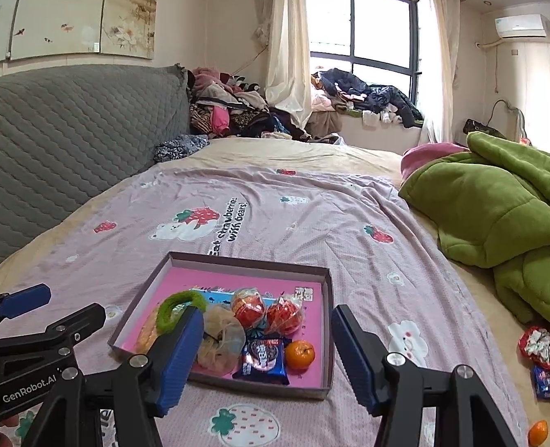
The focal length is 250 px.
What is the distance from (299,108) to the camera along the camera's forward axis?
2.221m

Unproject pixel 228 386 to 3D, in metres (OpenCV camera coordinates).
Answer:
(-0.054, 0.190, 0.247)

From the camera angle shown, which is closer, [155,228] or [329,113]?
[155,228]

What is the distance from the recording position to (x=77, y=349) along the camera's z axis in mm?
257

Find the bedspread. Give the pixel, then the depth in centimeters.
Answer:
(312,221), 61.2 centimeters

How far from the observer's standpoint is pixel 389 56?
8.439ft

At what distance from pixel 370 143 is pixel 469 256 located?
7.870 feet

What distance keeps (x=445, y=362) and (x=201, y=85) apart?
2107mm

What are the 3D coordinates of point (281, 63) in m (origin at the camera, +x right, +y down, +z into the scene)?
(0.074, -1.564, 2.091)

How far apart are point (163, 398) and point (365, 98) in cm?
302.2

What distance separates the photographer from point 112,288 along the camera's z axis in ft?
1.264

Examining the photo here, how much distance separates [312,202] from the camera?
0.674 meters

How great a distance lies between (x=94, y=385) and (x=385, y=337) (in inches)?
14.35

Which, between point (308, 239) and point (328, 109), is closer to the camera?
point (308, 239)

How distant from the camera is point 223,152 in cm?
127.5

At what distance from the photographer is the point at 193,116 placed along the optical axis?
1.665 m

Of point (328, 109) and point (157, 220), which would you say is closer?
point (157, 220)

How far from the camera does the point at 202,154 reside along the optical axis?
1.257 metres
